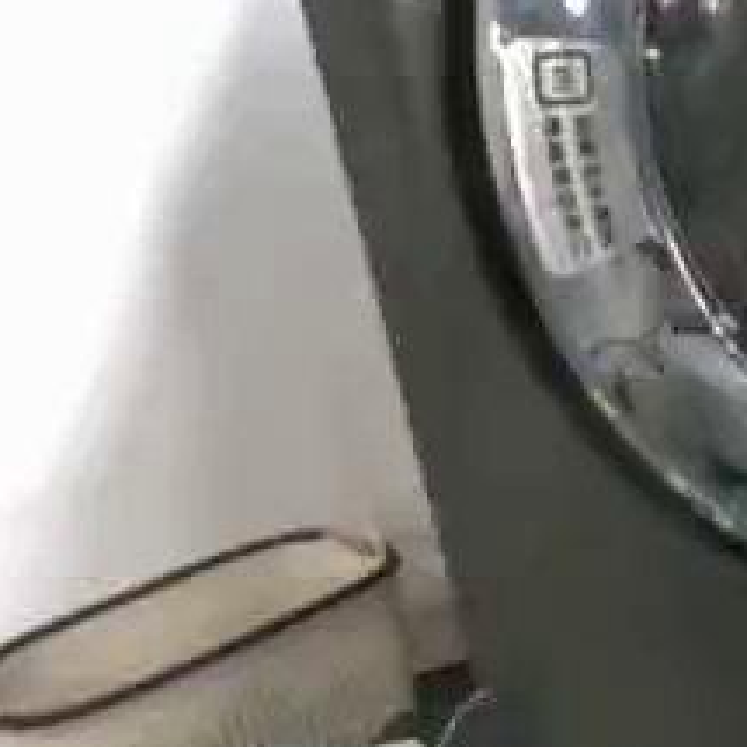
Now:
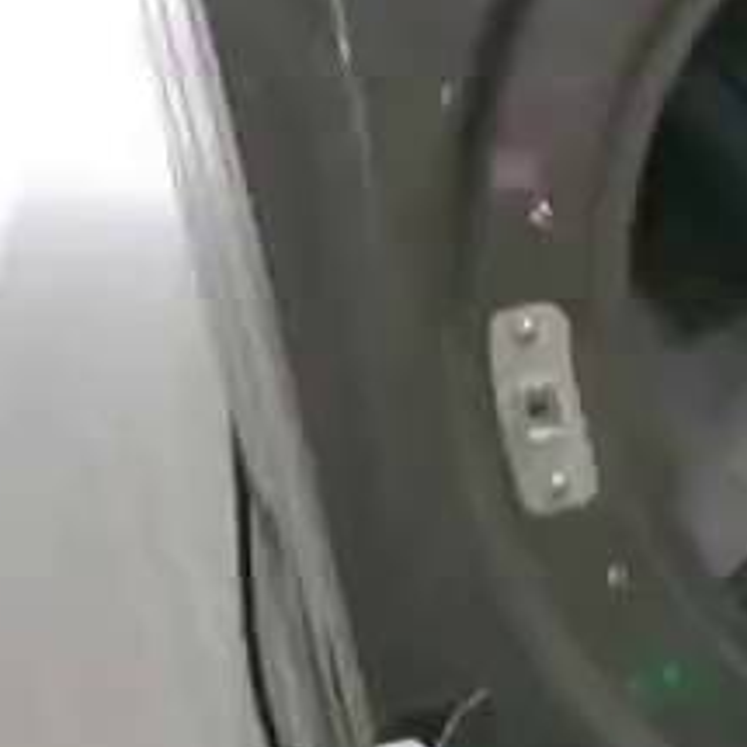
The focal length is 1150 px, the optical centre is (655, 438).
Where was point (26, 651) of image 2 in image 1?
[281, 375]
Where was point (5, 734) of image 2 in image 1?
[267, 443]
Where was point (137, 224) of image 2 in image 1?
hidden
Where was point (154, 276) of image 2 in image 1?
hidden
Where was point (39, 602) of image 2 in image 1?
[291, 335]
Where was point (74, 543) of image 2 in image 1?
[317, 286]
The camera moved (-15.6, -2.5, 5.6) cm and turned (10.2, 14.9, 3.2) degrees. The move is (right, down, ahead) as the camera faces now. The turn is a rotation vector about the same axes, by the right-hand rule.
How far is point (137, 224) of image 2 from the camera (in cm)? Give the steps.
In image 1: hidden, so can't triangulate
Depth by eye ≈ 122.9 cm
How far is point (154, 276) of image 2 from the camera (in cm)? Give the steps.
In image 1: hidden, so can't triangulate
Depth by eye ≈ 123.9 cm
